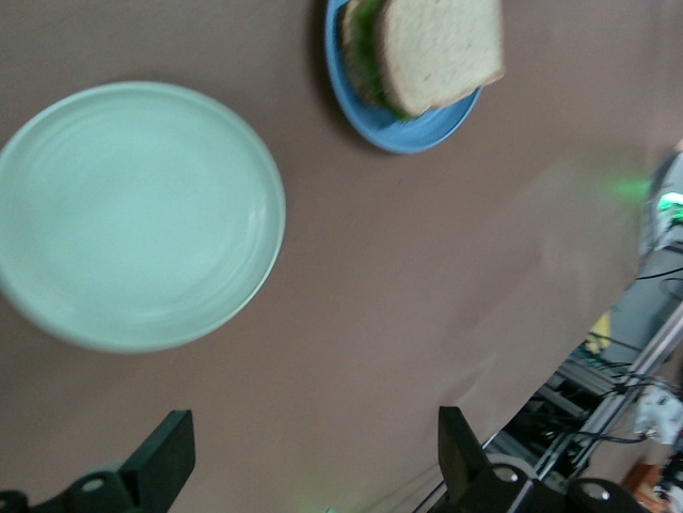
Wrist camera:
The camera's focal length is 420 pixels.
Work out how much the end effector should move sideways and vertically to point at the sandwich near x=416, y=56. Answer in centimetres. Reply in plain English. Shift 6.8 cm right and 21.2 cm up.
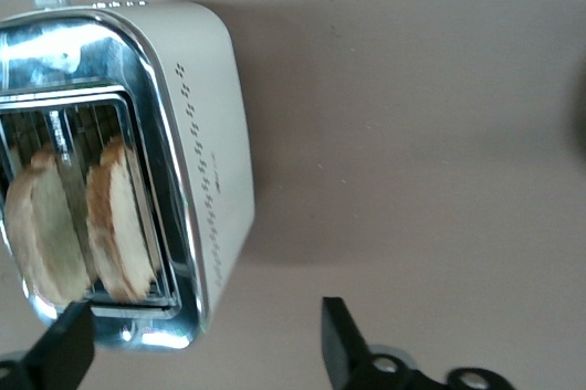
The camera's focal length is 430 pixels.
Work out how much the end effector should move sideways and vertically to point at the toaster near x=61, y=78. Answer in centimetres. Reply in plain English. Shift 9.3 cm left and 9.7 cm up.
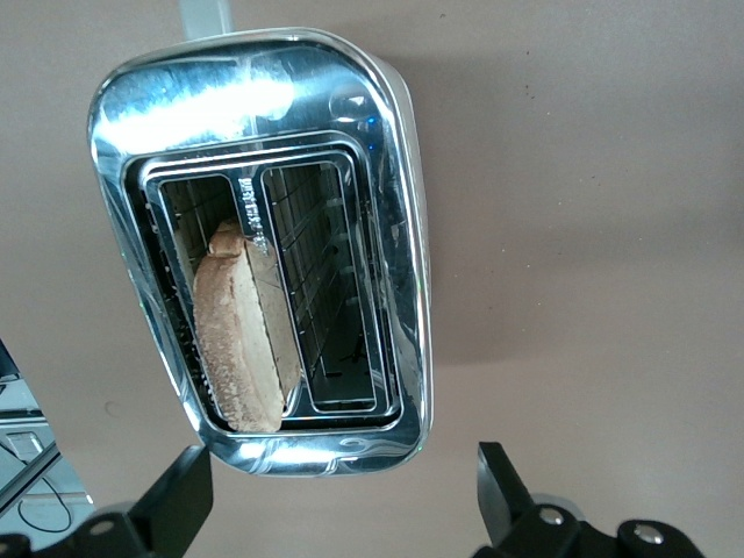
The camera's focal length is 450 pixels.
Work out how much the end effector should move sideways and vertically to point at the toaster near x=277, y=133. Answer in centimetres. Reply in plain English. Shift 3.3 cm left and 12.5 cm up.
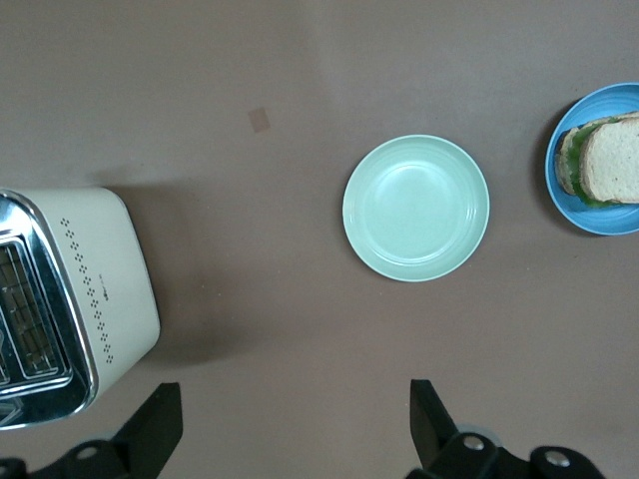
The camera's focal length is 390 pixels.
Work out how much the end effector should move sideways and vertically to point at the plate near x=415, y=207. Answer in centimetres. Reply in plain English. Shift 14.0 cm right and 8.0 cm up.
